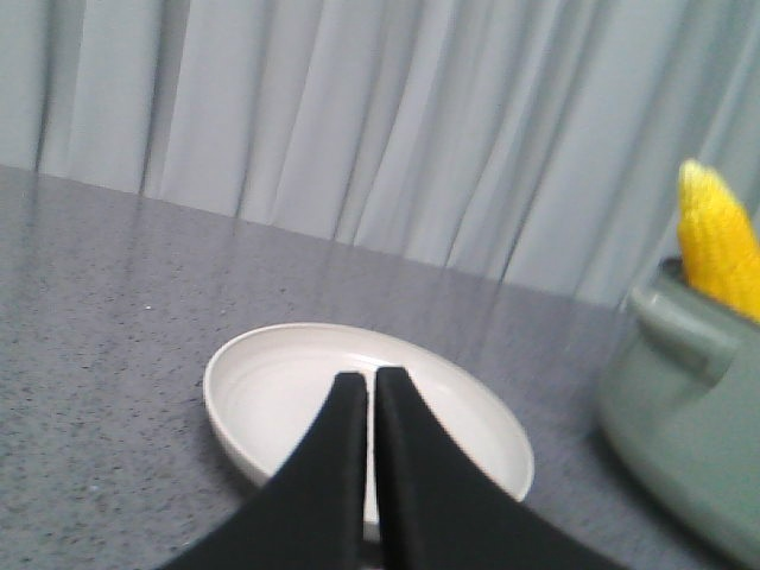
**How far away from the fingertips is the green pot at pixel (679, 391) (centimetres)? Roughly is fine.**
31 cm.

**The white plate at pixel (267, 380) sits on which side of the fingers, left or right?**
Left.

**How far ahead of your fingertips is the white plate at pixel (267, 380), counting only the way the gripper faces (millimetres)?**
223 mm.

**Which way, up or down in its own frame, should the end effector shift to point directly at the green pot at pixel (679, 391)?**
Down.

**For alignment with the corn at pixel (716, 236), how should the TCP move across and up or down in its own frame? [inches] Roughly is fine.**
Right by 9 in; down by 2 in.

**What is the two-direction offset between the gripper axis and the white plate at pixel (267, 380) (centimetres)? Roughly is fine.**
Left by 6 cm; down by 14 cm.

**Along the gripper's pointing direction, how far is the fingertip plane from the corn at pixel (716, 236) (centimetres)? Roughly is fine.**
25 cm.

